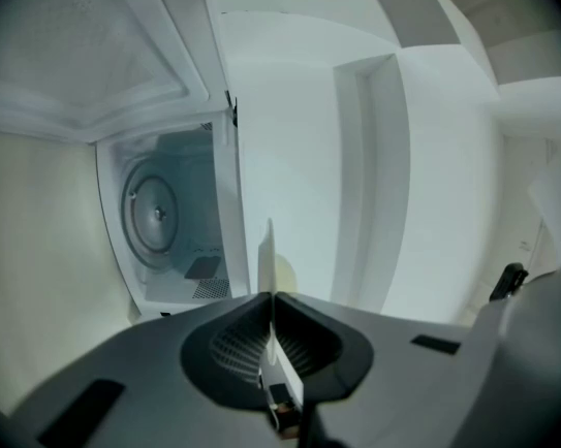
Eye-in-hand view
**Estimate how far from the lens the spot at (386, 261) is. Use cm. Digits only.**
50.3

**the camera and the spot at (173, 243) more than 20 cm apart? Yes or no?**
Yes.

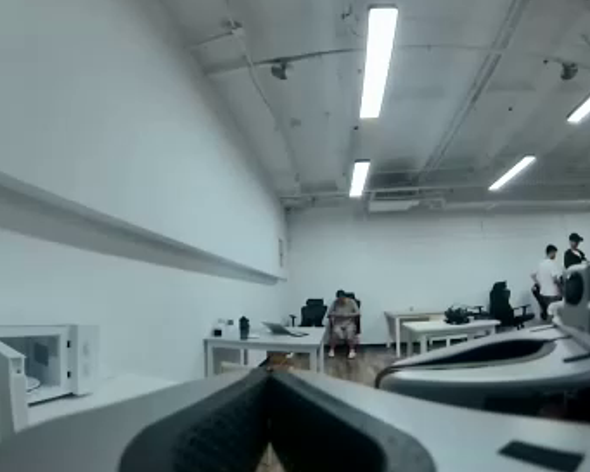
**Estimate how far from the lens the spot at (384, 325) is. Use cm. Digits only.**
463.1

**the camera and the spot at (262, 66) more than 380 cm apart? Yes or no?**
No.

